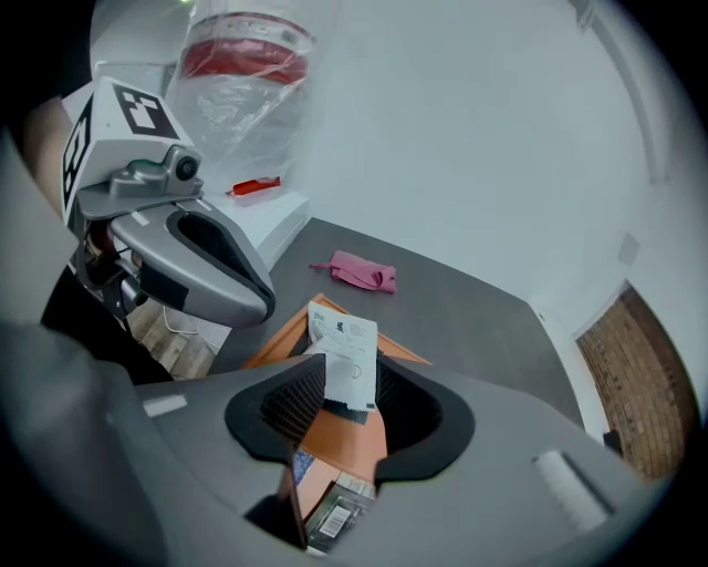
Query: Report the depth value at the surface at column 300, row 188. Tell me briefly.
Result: It's 46.5 cm away.
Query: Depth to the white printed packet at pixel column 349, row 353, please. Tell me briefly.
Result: Its depth is about 14.8 cm.
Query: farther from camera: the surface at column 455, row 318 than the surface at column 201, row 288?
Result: yes
